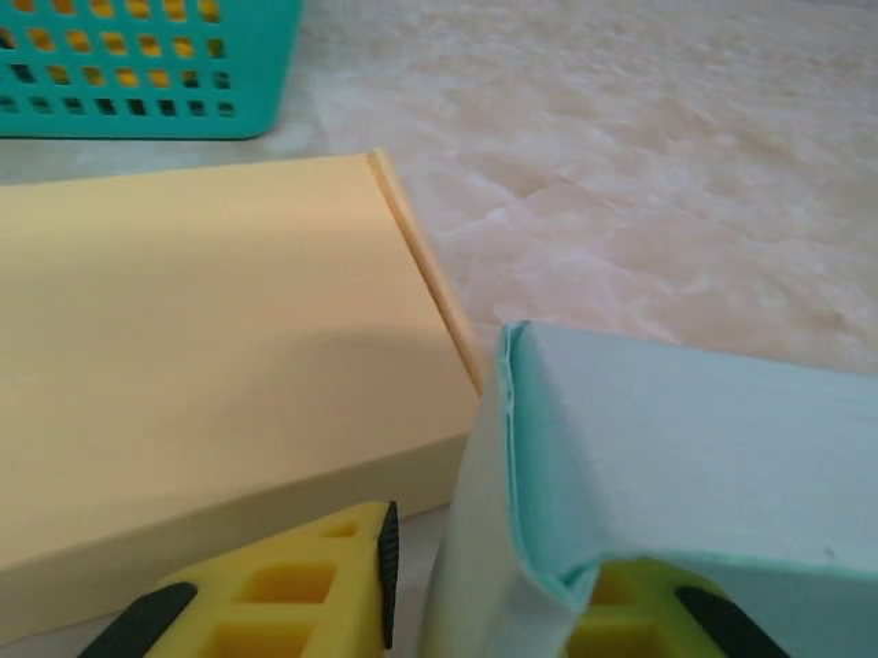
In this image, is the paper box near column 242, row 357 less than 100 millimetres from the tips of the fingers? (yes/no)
Yes

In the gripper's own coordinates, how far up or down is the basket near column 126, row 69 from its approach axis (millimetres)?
up: 73

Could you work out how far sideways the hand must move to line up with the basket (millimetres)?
left: 109

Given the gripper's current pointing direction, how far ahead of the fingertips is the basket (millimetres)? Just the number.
141

